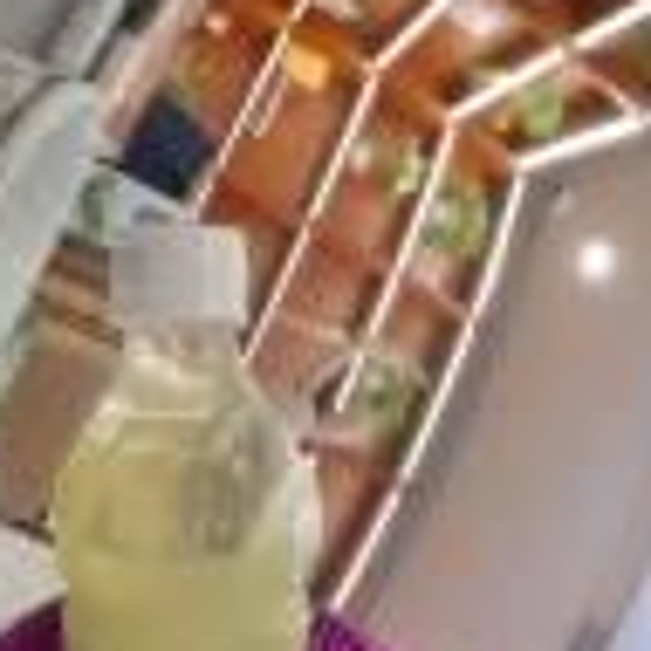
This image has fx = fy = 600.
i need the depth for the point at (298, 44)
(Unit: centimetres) about 251.1 cm
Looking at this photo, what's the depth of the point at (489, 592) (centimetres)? about 202.1 cm
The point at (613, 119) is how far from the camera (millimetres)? about 2243 mm
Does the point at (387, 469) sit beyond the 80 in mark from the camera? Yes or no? yes
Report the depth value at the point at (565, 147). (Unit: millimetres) about 2484 mm
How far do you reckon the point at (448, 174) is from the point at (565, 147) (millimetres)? about 620 mm
